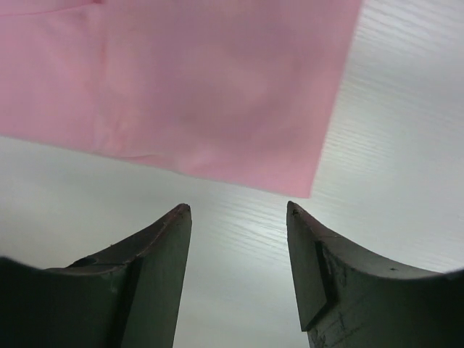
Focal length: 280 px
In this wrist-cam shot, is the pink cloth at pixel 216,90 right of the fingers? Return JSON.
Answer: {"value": false}
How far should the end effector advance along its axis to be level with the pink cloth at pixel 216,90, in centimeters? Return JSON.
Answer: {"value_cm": 10.8}
